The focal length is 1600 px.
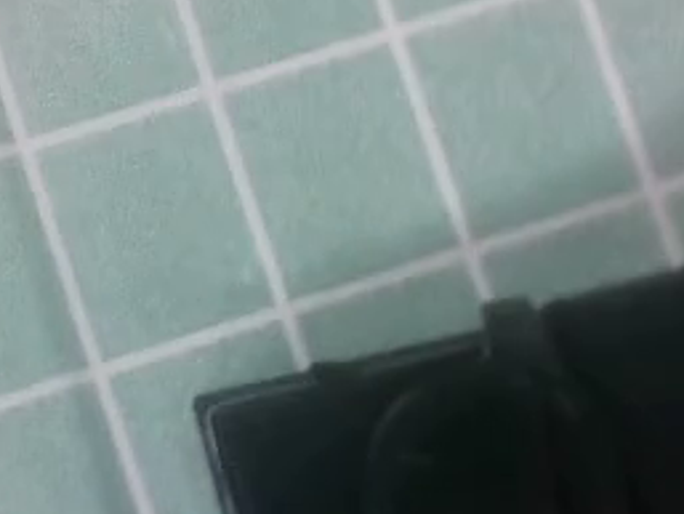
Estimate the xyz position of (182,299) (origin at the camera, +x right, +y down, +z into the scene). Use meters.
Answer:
(-0.032, 0.008, 0.319)

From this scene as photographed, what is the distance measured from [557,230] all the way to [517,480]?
0.07 m

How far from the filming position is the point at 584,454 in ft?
0.90

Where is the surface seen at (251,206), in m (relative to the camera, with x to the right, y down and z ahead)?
(-0.018, -0.010, 0.323)

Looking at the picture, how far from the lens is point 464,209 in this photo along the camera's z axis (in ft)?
1.07

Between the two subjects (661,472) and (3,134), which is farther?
(3,134)

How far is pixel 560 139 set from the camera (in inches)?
13.05

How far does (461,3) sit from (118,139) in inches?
2.99

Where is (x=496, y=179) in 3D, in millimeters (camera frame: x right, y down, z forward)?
(31, -16, 329)

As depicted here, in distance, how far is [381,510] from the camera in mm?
277

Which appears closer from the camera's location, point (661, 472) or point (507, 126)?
point (661, 472)

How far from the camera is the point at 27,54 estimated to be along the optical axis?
324 millimetres

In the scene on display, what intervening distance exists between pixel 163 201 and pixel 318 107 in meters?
0.04

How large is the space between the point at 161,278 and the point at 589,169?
3.55 inches

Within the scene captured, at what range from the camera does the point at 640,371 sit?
0.28 metres

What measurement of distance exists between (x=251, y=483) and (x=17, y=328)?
0.06 meters

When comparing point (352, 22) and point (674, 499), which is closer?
point (674, 499)

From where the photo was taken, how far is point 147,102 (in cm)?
32.4

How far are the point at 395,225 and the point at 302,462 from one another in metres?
0.06

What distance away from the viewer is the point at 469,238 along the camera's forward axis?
1.070 feet

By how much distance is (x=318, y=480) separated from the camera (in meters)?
0.28
